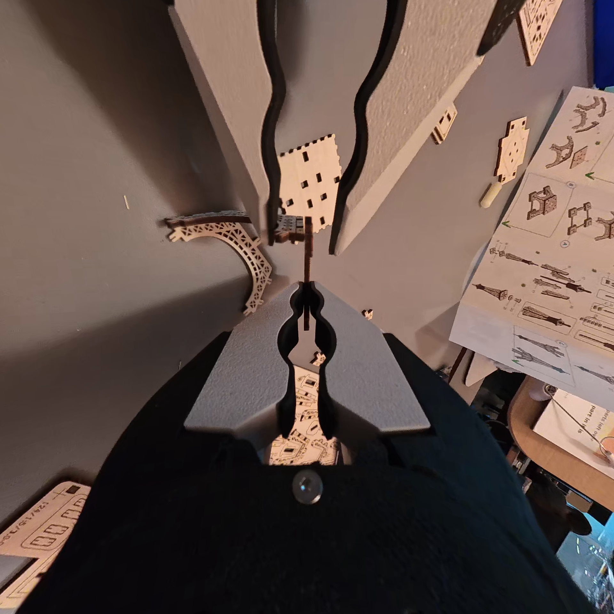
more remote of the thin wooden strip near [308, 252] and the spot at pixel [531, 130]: the spot at pixel [531, 130]
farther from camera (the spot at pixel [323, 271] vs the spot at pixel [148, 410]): the spot at pixel [323, 271]
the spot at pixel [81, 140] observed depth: 9.3 centimetres
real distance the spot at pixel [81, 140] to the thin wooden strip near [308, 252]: 9.1 centimetres
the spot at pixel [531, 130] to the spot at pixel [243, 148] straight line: 36.2 centimetres
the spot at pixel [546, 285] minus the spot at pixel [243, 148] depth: 21.0 centimetres
